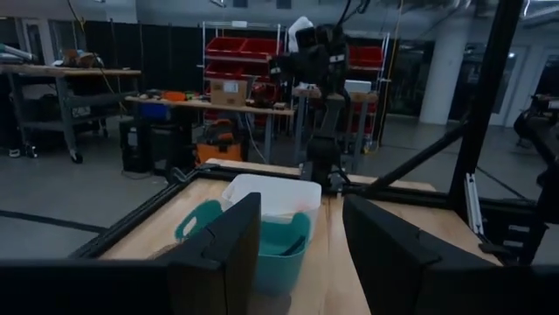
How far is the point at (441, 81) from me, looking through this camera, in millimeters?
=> 4823mm
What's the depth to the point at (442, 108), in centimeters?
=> 491.6cm
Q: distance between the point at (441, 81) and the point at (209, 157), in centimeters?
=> 418.0cm
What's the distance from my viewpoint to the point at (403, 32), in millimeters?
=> 4761mm
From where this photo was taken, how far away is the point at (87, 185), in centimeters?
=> 273.9cm
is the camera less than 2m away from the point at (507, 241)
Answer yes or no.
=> yes
